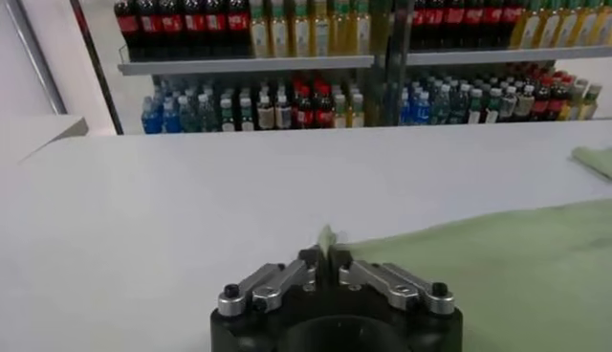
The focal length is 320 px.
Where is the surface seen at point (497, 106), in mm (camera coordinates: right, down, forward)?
(535, -208, 875)

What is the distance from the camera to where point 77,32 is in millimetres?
1618

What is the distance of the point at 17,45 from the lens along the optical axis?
5.226 ft

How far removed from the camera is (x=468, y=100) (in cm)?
88.1

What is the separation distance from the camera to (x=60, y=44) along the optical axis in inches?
64.71

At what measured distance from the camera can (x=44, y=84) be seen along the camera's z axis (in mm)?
1708

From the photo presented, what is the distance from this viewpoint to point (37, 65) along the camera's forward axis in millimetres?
1653

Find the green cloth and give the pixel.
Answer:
(498,268)

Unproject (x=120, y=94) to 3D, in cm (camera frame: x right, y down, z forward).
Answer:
(-70.8, -33.0, 119.1)

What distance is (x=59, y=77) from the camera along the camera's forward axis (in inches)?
68.52

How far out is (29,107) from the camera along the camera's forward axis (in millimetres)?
1781
